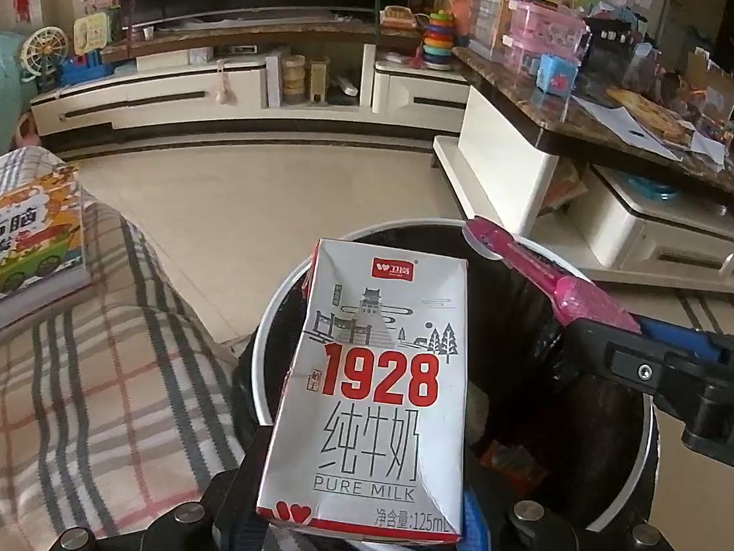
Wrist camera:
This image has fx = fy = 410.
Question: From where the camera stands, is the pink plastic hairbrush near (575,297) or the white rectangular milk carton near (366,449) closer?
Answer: white rectangular milk carton

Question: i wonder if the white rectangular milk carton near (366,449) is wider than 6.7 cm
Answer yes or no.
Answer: no

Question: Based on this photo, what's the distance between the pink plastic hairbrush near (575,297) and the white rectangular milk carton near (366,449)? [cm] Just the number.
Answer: 10.5

